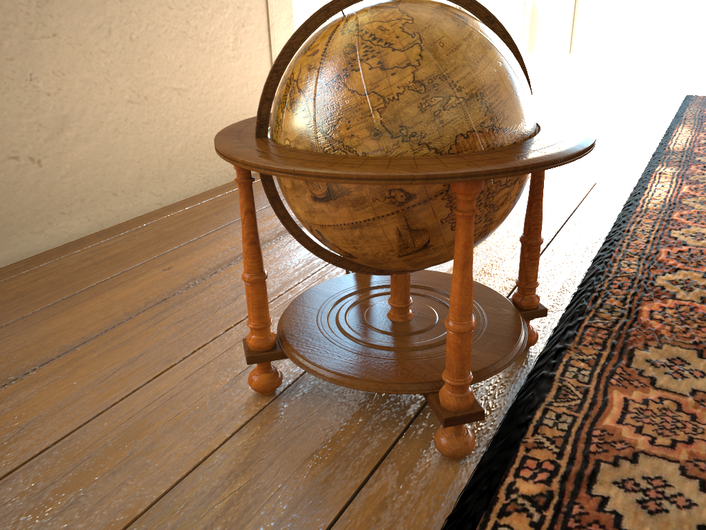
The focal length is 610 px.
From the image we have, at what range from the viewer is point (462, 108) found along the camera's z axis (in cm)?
171

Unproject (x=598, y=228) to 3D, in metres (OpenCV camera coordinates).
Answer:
(1.59, -0.31, 3.95)

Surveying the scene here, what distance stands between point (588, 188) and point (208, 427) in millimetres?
3713

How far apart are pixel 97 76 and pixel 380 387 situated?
122 inches

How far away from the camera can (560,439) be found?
6.72 ft

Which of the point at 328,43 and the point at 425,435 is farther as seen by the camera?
the point at 425,435

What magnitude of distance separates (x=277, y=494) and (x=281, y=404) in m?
0.47

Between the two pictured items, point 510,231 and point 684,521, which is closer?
point 684,521

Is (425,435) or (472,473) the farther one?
(425,435)

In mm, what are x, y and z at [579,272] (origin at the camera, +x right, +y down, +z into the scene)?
(1236, -27, 3337)

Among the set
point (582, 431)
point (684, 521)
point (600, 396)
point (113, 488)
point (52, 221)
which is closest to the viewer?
point (684, 521)

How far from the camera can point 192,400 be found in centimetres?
236

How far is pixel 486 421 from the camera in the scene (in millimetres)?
2185

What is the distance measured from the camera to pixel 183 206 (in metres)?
4.64

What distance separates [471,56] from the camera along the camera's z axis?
175 centimetres

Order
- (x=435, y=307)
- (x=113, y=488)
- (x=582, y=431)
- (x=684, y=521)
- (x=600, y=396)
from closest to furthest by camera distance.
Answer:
1. (x=684, y=521)
2. (x=113, y=488)
3. (x=582, y=431)
4. (x=600, y=396)
5. (x=435, y=307)

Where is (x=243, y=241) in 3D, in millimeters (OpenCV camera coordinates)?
(-384, -123, 2136)

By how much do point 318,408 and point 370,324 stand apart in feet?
1.22

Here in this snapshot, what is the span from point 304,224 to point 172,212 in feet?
8.99

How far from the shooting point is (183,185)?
4.79 m

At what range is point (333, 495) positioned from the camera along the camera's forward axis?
1.88 meters

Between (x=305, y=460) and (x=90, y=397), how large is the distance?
950mm

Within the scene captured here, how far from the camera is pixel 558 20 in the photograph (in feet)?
49.9
